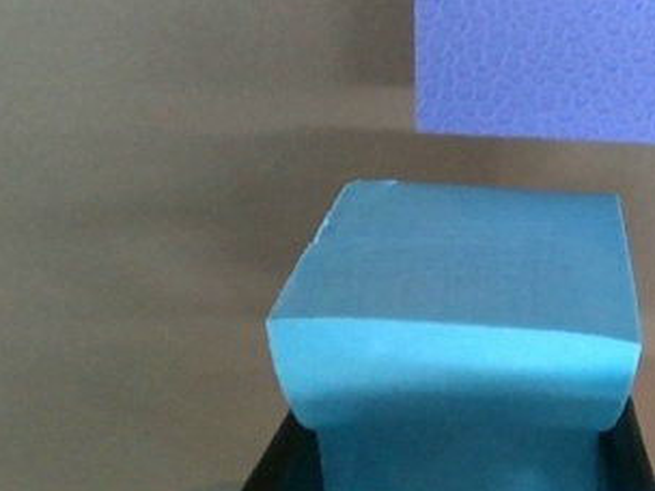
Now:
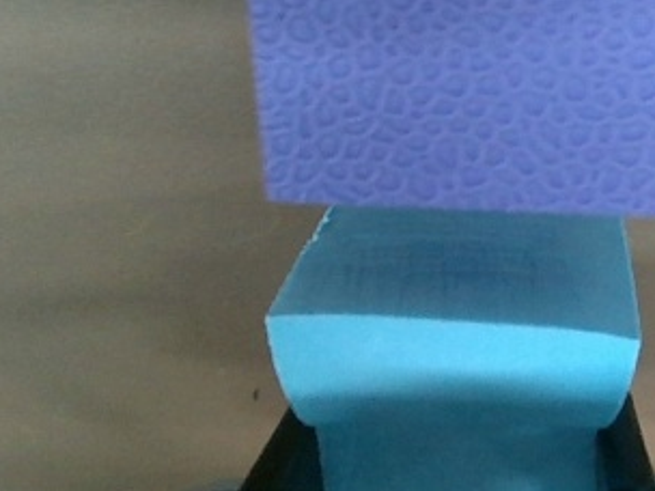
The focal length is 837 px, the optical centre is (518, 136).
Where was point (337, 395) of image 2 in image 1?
moved
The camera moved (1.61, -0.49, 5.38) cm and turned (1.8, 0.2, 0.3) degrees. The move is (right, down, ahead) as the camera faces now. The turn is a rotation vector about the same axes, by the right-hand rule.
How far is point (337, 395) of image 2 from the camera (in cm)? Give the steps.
In image 1: it moved, so can't triangulate
Depth ≈ 13.9 cm
